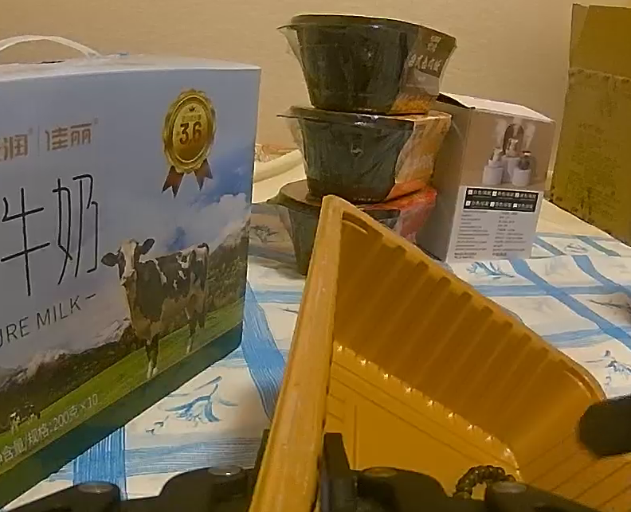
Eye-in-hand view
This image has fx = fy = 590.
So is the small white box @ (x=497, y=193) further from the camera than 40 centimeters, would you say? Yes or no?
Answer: Yes
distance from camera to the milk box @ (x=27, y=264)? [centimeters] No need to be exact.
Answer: 24 centimeters
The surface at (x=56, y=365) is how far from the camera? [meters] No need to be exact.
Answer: 0.27 meters
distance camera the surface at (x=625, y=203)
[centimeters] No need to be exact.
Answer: 92 centimeters
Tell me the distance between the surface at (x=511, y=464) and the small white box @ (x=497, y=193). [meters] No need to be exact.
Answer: 0.41 meters
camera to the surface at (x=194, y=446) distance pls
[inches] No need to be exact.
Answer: 13 inches
